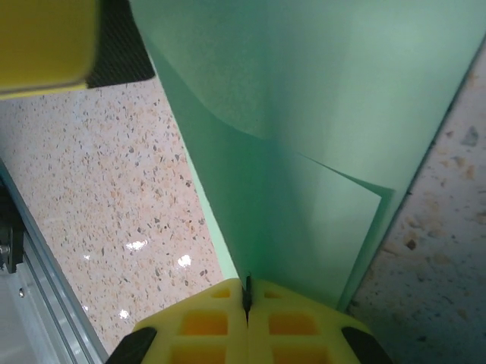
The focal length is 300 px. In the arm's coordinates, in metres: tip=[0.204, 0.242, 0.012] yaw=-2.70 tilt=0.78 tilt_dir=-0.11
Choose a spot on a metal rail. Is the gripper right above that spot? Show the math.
Metal rail: at (30, 303)
Spot straight below the gripper: (261, 288)
Gap right in the picture ≈ -0.306 m
Gap up in the picture ≈ -0.104 m
Picture right, in the arm's axes = (cos(yaw), sin(yaw)) = (cos(-2.70), sin(-2.70)) = (-0.904, -0.427)
Picture up, in the arm's axes = (-sin(yaw), cos(yaw)) = (0.427, -0.904)
Move = gap right × picture right + gap up × picture up = -0.306 × (-0.904, -0.427) + (-0.104) × (0.427, -0.904) = (0.232, 0.225) m
Goal = tip + move = (0.204, 0.242) + (0.232, 0.225) = (0.436, 0.467) m
Length of the move = √(0.232² + 0.225²) = 0.323 m
Lined up (within 0.02 m)? 0.323 ≥ 0.02, so no
